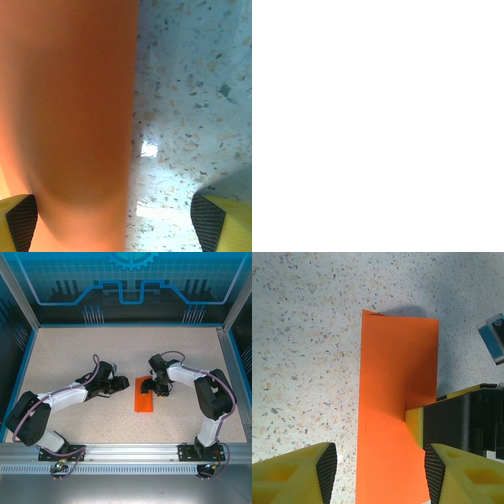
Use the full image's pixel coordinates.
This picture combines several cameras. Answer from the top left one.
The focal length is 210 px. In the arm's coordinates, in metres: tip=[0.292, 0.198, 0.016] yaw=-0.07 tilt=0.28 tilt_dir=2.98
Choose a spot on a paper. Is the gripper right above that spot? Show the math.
Paper: pixel (48, 79)
Going straight down, the gripper lands at: (117, 199)
Error right in the picture ≈ -0.025 m
Error up in the picture ≈ 0.055 m
Picture right, in the arm's axes = (cos(yaw), sin(yaw)) = (cos(-0.07), sin(-0.07)) = (0.998, -0.070)
Picture up, in the arm's axes = (-sin(yaw), cos(yaw)) = (0.070, 0.998)
Move = error right * picture right + error up * picture up = -0.025 * (0.998, -0.070) + 0.055 * (0.070, 0.998) = (-0.021, 0.057) m
Target = tip + move = (0.292, 0.198) + (-0.021, 0.057) = (0.271, 0.255) m
Length of the move = sqrt((-0.021)^2 + 0.057^2) = 0.061 m
Lined up (within 0.02 m)? 0.061 >= 0.02, so no
